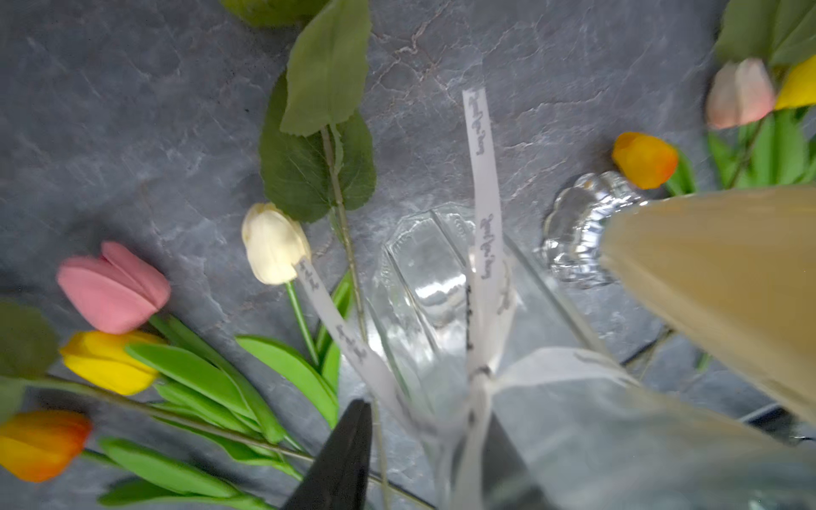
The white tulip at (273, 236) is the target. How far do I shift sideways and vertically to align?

77 mm left / 23 mm up

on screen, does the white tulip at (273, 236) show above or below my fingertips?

above

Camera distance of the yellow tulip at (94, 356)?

154 mm

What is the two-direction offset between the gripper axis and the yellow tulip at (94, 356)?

170 mm left / 29 mm down

